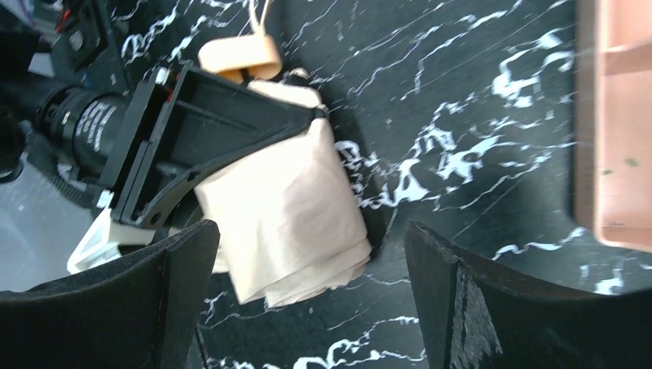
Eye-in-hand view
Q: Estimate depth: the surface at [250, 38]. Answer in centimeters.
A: I'd say 22.8 cm.
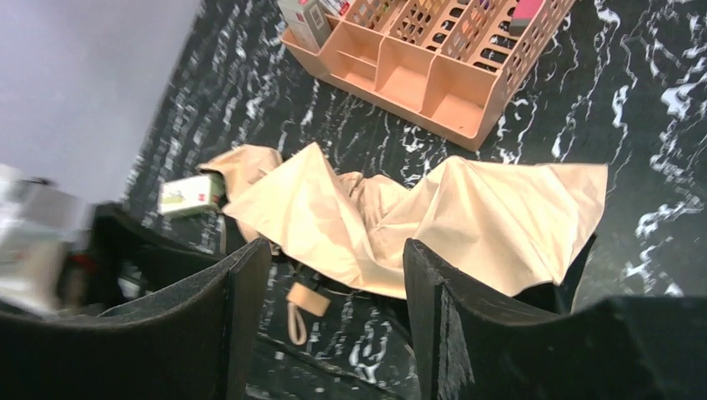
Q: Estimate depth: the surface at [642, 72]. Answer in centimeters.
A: I'd say 42.4 cm.
